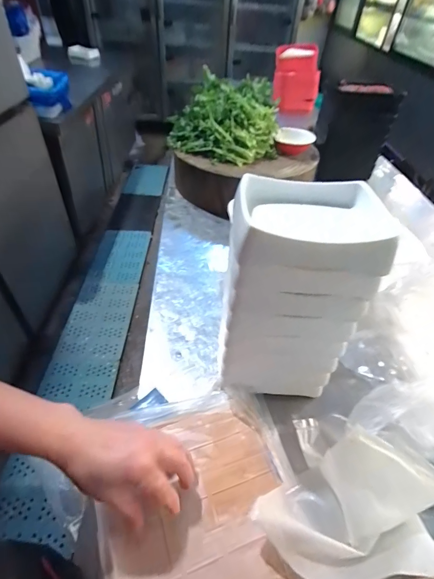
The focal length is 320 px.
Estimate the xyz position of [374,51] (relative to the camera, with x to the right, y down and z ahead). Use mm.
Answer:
(1078, -1631, 2189)

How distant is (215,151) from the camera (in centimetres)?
81.2

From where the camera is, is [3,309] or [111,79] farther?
[111,79]

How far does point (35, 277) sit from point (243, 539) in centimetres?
133.1

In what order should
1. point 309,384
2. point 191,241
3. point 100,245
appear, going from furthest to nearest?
point 100,245, point 191,241, point 309,384

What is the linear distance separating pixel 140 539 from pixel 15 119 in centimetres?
123.8

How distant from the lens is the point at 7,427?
0.283 m

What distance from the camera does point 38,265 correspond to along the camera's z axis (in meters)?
1.320

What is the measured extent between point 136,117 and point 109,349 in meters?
2.000

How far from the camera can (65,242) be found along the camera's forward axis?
4.238 ft

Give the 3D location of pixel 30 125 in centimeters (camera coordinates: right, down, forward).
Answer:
(-63.1, -55.3, 107.7)

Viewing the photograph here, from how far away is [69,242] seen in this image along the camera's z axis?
1.305 meters

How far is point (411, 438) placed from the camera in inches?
15.46

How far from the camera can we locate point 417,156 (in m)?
1.555

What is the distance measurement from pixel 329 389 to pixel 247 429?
0.530 ft

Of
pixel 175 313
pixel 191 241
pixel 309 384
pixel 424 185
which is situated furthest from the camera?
pixel 424 185

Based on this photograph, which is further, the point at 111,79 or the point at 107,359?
the point at 111,79

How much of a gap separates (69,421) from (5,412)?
55 mm

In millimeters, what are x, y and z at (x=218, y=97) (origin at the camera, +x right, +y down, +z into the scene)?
(5, -519, 861)

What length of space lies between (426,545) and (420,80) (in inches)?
78.00

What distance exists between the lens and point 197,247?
2.434ft

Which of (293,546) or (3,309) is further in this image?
(3,309)

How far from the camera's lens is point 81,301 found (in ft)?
5.268
